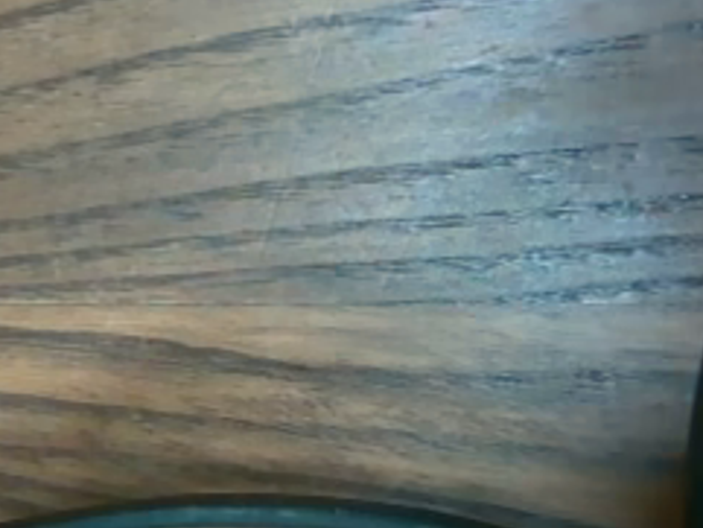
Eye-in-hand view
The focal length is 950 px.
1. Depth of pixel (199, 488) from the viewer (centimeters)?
11.6
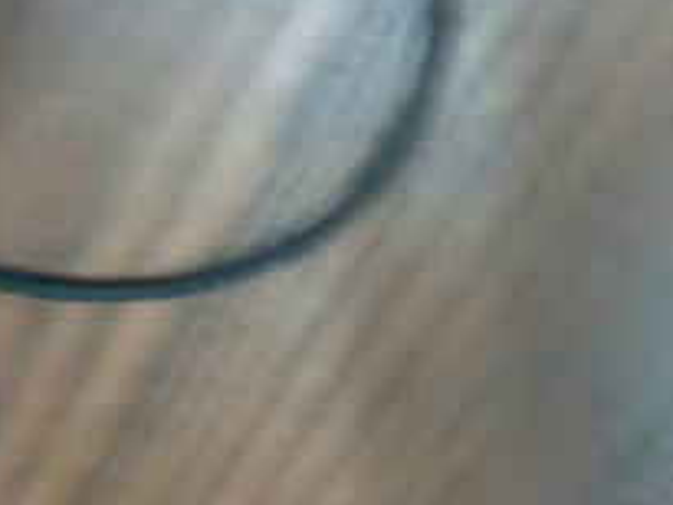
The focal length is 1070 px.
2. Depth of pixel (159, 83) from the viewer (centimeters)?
20.8
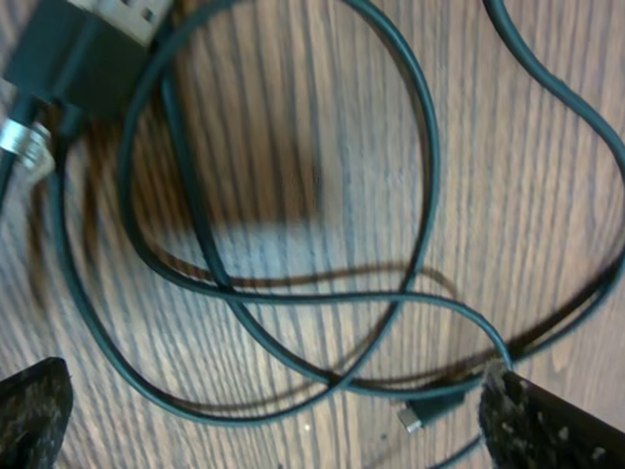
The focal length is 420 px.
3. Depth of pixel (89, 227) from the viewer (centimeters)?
10.7
